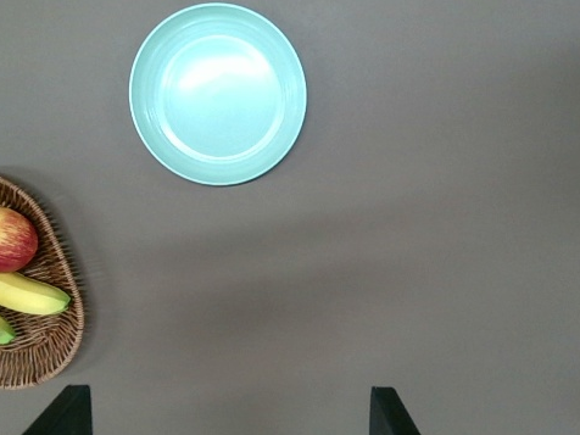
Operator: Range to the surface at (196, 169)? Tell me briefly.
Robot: Close to 54.4 cm.
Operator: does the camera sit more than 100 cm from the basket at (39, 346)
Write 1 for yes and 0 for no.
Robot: 0
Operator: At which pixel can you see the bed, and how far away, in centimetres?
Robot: I don't see a bed.
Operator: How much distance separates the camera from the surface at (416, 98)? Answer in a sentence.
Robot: The camera is 55.8 cm from the surface at (416, 98).
